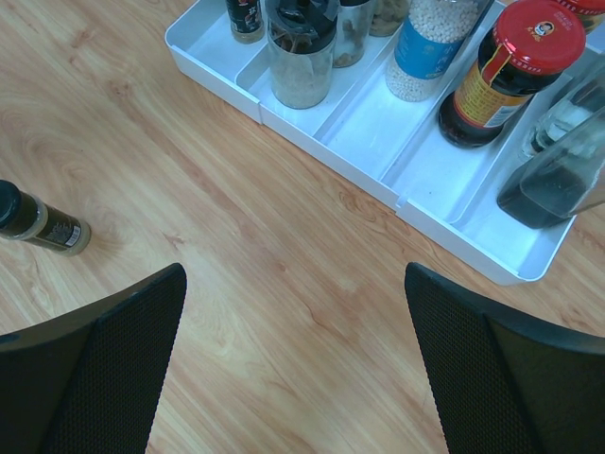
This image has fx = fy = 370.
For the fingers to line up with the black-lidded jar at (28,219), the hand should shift 0.211 meters left.
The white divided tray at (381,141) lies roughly 0.285 meters from the fingertips.
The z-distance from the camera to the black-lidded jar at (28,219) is 0.284 meters.
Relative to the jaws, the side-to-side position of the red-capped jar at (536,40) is 0.179 meters right.
